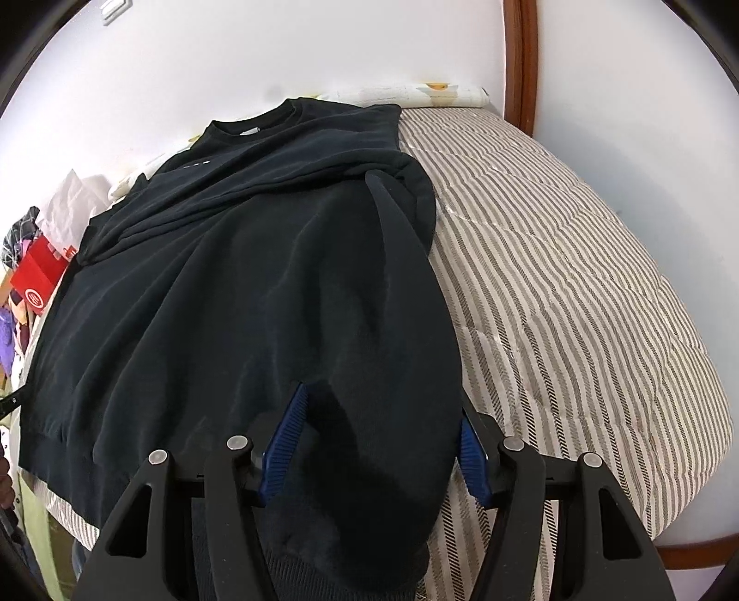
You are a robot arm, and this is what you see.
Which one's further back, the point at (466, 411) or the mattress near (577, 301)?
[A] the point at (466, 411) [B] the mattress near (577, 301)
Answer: B
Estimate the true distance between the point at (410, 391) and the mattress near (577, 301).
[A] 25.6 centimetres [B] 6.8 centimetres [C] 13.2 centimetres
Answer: C
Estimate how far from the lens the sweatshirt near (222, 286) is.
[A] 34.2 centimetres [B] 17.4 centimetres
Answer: B
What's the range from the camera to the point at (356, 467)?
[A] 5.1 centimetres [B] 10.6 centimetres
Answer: B
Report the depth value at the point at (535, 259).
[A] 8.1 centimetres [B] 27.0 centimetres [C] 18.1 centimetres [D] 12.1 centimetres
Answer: C
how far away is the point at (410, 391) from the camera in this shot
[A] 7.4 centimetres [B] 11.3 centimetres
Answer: B
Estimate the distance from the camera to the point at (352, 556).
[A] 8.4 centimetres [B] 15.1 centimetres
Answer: A
